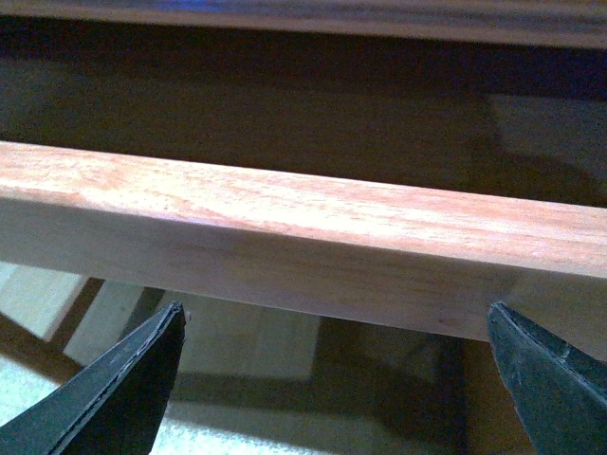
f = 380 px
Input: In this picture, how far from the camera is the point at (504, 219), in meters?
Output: 0.098 meters, roughly.
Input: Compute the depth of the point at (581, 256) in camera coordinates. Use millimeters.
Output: That's 90 millimeters.
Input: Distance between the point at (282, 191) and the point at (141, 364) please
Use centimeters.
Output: About 5.5 centimeters.
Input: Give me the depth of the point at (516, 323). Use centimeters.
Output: It's roughly 9.1 centimeters from the lens.
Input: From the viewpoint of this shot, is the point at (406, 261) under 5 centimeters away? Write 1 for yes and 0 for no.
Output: 0
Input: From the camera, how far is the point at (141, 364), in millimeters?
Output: Depth: 78 millimeters.
